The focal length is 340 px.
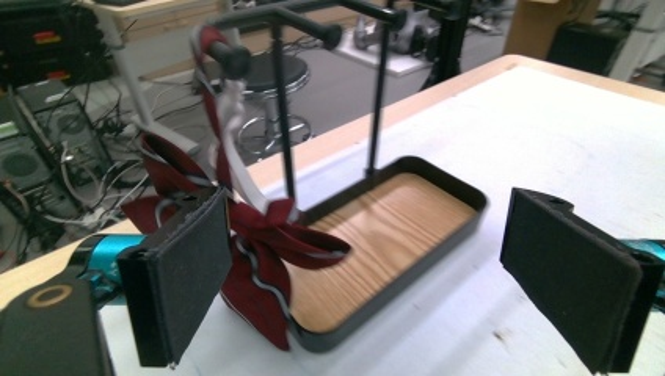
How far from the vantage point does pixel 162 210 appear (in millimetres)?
202

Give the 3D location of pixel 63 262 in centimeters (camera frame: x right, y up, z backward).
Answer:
(-24.6, -6.8, -30.9)

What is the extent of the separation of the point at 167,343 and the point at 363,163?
33.8 centimetres

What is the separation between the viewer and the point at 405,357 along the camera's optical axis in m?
0.224

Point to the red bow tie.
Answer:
(259, 242)

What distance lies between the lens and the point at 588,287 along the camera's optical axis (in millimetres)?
68

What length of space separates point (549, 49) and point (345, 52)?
4.146 ft

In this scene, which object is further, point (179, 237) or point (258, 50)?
point (258, 50)

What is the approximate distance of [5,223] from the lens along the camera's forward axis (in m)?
1.208

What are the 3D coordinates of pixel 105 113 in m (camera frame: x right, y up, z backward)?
(-1.127, 0.370, -1.678)

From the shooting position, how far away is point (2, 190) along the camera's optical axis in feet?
3.461

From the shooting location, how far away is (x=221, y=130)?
0.537 ft

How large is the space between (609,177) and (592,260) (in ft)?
1.271

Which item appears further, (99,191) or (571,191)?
(99,191)

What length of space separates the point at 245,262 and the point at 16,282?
23.9cm

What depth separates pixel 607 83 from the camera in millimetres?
574

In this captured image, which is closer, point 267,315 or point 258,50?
point 267,315

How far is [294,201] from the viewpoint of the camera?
19.7cm
